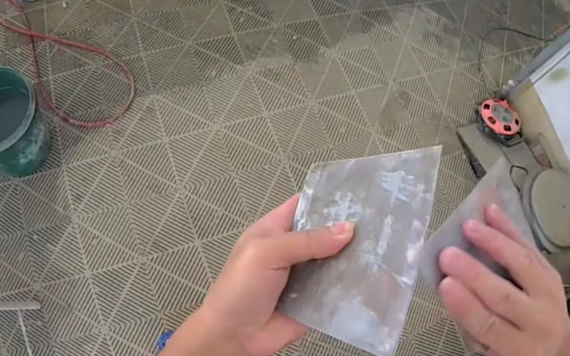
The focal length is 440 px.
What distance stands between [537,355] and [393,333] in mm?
128

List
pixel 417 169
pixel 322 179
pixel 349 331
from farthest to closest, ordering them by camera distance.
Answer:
pixel 322 179 > pixel 417 169 > pixel 349 331

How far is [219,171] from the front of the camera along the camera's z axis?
5.176 ft

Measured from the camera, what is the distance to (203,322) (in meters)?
0.279

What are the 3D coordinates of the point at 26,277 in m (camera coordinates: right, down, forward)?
(-0.915, 0.384, 1.339)

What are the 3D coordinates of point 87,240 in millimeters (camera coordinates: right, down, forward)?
(-688, 235, 1411)

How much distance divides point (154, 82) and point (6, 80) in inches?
23.99

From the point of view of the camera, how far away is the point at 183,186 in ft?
5.029

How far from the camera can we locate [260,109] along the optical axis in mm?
1673

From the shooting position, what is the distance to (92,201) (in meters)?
1.460

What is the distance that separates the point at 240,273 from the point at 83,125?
1.484m

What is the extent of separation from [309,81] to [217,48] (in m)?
0.410

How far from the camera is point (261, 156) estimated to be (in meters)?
1.619

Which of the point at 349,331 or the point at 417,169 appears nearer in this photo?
the point at 349,331

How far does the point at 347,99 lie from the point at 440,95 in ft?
1.503

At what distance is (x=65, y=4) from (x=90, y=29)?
210 millimetres

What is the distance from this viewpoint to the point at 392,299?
24.8 centimetres

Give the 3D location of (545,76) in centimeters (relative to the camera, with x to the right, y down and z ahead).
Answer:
(115.1, -41.4, 163.3)

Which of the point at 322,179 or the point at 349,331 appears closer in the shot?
the point at 349,331

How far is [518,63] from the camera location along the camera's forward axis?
2.052m

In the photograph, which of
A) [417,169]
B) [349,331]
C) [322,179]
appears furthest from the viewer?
[322,179]

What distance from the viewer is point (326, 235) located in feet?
0.921
